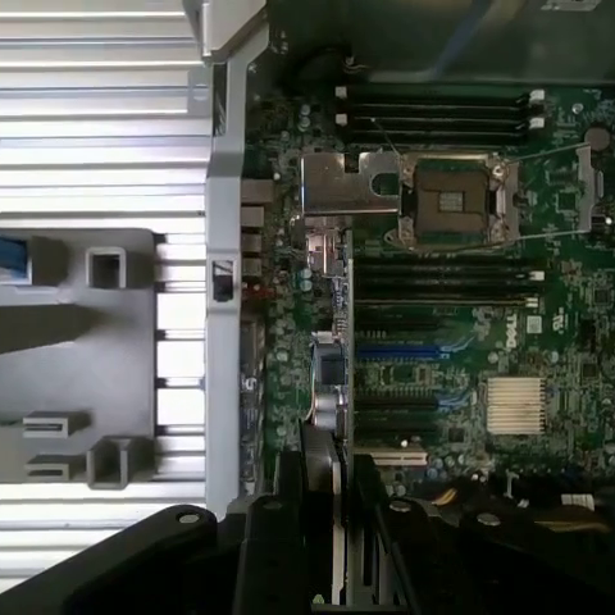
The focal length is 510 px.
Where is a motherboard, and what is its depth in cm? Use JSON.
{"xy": [440, 236], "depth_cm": 38.7}
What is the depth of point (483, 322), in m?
0.390
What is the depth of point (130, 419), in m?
0.411
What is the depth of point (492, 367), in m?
0.392
